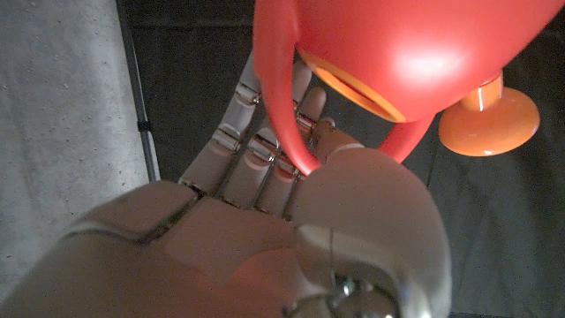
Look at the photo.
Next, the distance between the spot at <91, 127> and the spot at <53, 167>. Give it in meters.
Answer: 0.099
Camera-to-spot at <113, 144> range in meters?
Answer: 0.462
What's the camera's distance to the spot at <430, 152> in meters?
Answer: 0.500
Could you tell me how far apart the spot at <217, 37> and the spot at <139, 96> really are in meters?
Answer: 0.239
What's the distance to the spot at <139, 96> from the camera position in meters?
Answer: 0.488
